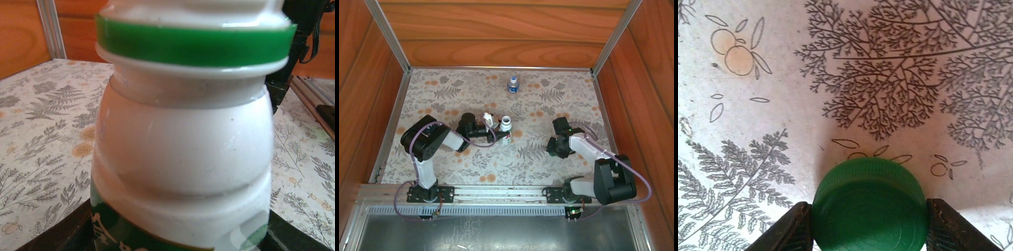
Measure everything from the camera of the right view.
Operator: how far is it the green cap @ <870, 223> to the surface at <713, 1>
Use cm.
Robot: Between the green cap @ <870, 223> and the surface at <713, 1>, the distance is 8.6 centimetres.
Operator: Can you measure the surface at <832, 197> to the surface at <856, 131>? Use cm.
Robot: distance from the surface at <832, 197> to the surface at <856, 131> is roughly 2.3 centimetres
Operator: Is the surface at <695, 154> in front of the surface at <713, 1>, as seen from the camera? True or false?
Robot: false
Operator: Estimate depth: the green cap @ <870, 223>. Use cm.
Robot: From the lens, the green cap @ <870, 223> is about 8.8 centimetres away.
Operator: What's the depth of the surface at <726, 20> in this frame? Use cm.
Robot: The distance between the lens and the surface at <726, 20> is 8.7 centimetres.
